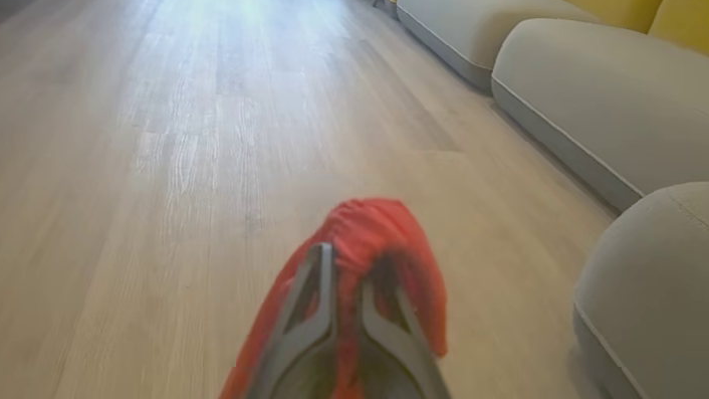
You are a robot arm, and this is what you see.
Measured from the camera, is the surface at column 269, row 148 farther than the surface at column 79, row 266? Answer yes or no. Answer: yes
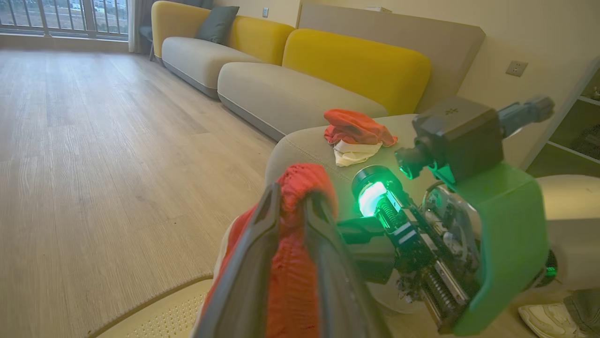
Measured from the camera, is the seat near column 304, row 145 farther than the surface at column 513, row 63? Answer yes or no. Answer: no
